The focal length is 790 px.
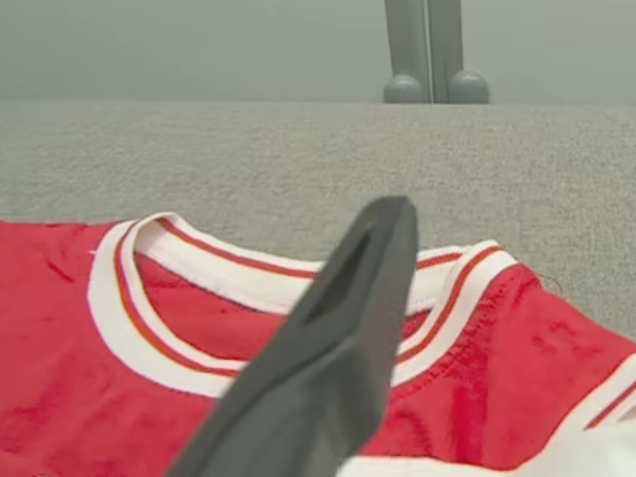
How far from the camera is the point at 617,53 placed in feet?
2.446

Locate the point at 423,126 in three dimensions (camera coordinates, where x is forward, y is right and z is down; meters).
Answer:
(0.430, 0.056, -0.060)

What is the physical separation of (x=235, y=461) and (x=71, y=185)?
352mm

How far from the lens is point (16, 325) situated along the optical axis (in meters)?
0.320

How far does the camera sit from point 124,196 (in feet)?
1.300

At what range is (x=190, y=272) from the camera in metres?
0.330

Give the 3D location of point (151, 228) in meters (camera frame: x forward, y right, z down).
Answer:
(0.353, -0.064, -0.005)

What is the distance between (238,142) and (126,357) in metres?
0.164

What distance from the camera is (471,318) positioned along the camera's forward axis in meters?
0.262

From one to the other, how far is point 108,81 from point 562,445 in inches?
28.57

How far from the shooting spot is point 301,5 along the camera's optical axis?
30.37 inches

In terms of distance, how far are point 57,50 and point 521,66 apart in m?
0.448

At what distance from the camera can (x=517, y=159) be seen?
389mm

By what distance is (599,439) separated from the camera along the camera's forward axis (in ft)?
0.630

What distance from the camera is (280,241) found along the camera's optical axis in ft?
1.149

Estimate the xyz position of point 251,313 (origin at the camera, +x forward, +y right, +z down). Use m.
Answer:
(0.309, -0.022, 0.027)
